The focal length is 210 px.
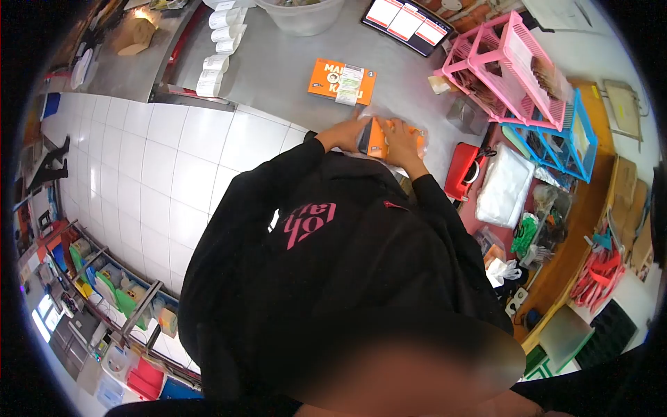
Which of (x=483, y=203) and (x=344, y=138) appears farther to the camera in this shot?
(x=483, y=203)

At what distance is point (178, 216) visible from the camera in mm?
1457

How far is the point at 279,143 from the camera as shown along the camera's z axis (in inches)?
52.54

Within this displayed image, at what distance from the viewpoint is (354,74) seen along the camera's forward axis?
1.617 ft

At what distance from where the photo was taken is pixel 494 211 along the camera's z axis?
69.7cm

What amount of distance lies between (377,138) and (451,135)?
1.025 feet

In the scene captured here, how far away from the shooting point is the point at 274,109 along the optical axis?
55.4 centimetres

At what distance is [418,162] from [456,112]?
337 mm

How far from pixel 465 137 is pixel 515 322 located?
3.471 feet

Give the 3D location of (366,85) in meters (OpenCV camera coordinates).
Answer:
(0.069, -0.361, 0.516)

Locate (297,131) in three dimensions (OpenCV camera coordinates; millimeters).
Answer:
(-295, -550, 1323)

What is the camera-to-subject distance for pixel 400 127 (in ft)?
1.707

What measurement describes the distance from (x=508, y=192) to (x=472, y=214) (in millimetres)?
198

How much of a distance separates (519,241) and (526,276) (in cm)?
29.0

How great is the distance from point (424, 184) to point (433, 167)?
25.3 cm

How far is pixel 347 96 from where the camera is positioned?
521mm

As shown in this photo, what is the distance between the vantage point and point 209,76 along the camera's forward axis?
0.431m

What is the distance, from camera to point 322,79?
19.44 inches

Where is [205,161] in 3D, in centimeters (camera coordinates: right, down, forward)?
(-99.1, -38.7, 129.3)
